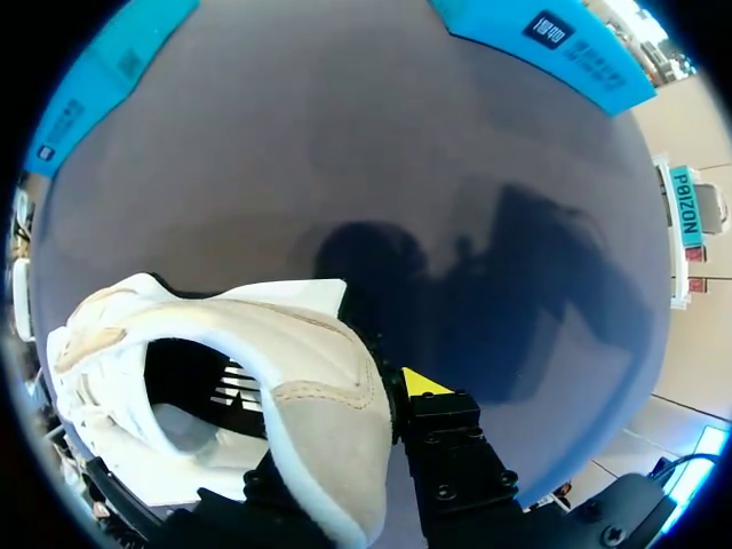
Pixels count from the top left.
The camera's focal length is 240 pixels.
How far from the camera would you say the point at (442, 236) is?
A) 92 millimetres
B) 154 millimetres
=> B
Tell me how far into the scene the point at (439, 243) sits, measured from the camera.
A) 92 millimetres
B) 154 millimetres
=> B
What's the camera's distance to the point at (474, 276)?
A) 159 millimetres
B) 246 millimetres
C) 103 millimetres
D) 66 millimetres
=> A
I want to know how far the point at (200, 144) is from the camera.
A) 421 millimetres
B) 773 millimetres
C) 125 millimetres
D) 229 millimetres
=> C
Please tell me the depth of the point at (318, 287) as seen from the camera.
A) 68 millimetres
B) 123 millimetres
C) 37 millimetres
=> B
